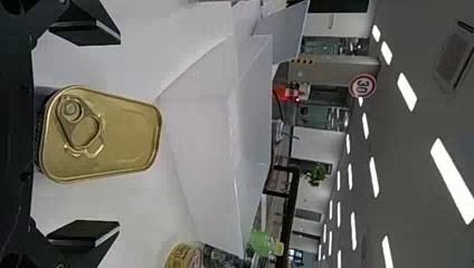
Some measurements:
**Question:** Hey, how wide's the can?
Options: 5.4 cm | 2.5 cm | 1.1 cm
**Answer:** 5.4 cm

**Question:** Tell me how far into the scene the can sits, measured from the camera.
Options: 15.8 cm | 27.8 cm | 9.0 cm | 5.1 cm
**Answer:** 15.8 cm

